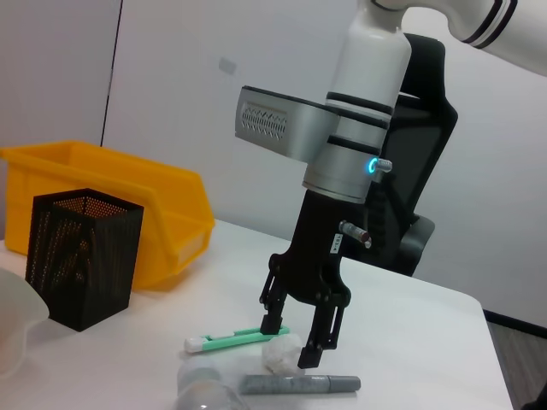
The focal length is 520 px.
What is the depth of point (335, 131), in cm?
38.8
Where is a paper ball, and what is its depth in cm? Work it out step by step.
Location: (282, 352)
Endpoints: (282, 335), (282, 374)
Size in pixels = 374 - 335 = 39 px
Actual size ~ 3.6 cm
Distance from the camera = focal length * actual size / size in pixels = 520 * 3.6 / 39 = 48.0 cm
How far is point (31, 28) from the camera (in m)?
0.667
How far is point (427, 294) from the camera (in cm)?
76.4
